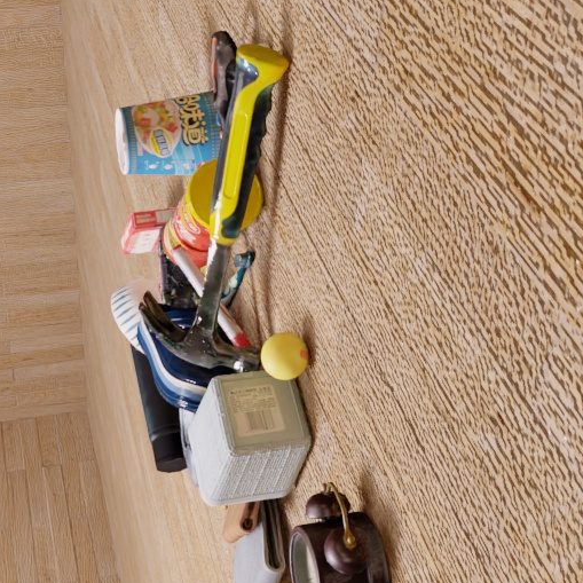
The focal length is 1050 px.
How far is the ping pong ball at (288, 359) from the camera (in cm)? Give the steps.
Edges: (260, 356), (310, 356)
Real size across the line of sight: about 4.2 cm
Size in pixels = 310 - 260 = 50 px
Distance from the camera = focal length * real size / size in pixels = 1050 * 4.2 / 50 = 88.2 cm
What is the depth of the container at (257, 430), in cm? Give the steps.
Edges: (249, 373), (249, 502)
Real size across the line of sight: about 11.8 cm
Size in pixels = 502 - 373 = 129 px
Distance from the camera = focal length * real size / size in pixels = 1050 * 11.8 / 129 = 96.0 cm
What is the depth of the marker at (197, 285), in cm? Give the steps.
Edges: (173, 247), (245, 346)
Real size across the line of sight: about 12.4 cm
Size in pixels = sqrt((245 - 173)^2 + (346 - 247)^2) = 122 px
Distance from the camera = focal length * real size / size in pixels = 1050 * 12.4 / 122 = 106.7 cm
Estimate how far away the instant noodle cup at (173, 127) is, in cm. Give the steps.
Edges: (115, 133), (220, 133)
Real size across the line of sight: about 11.3 cm
Size in pixels = 220 - 115 = 105 px
Distance from the camera = focal length * real size / size in pixels = 1050 * 11.3 / 105 = 113.0 cm
